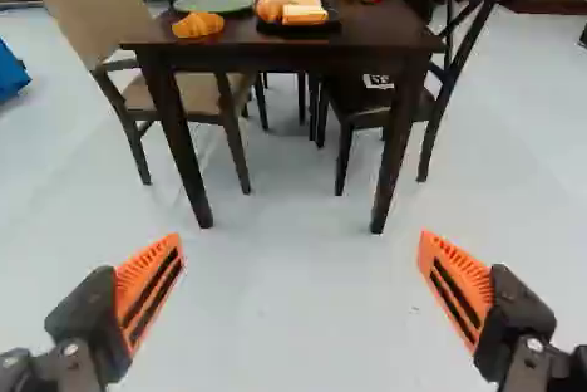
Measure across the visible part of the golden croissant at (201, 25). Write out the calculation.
Physical span ≈ 12.6 cm
Opposite edges: (172, 25), (223, 25)
Apparent span = 223 - 172 = 51 px
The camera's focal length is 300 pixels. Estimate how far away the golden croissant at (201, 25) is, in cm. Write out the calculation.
Depth = focal length · physical span / apparent span = 300 · 12.6 / 51 = 74.1 cm
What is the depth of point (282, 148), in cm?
158.9
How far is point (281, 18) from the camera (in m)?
0.846
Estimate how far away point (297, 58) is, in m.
0.741
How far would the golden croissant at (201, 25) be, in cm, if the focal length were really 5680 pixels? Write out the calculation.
Depth = focal length · physical span / apparent span = 5680 · 12.6 / 51 = 1403.3 cm
